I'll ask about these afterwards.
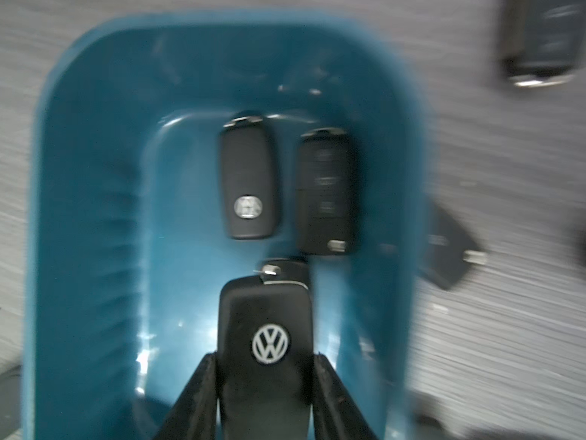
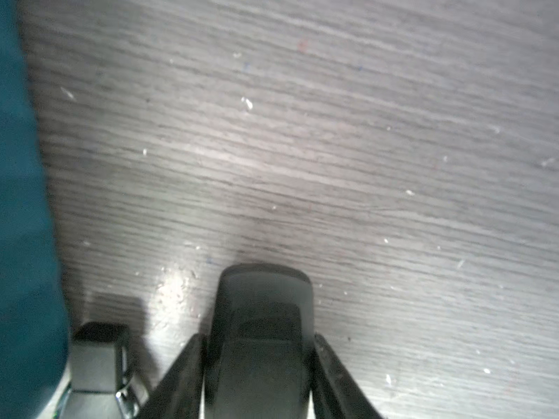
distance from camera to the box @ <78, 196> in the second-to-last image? The depth is 11.6 centimeters.
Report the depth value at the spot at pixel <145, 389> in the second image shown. Roughly 8.8 centimeters.
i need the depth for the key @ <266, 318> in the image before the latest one Maybe 8.3 centimeters.
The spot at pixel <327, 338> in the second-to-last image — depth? I'd estimate 15.9 centimeters.
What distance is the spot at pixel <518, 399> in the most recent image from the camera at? Estimated at 11.0 centimeters.
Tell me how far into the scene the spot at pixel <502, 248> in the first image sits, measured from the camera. The camera is 15.6 centimeters from the spot at pixel <502, 248> in the first image.
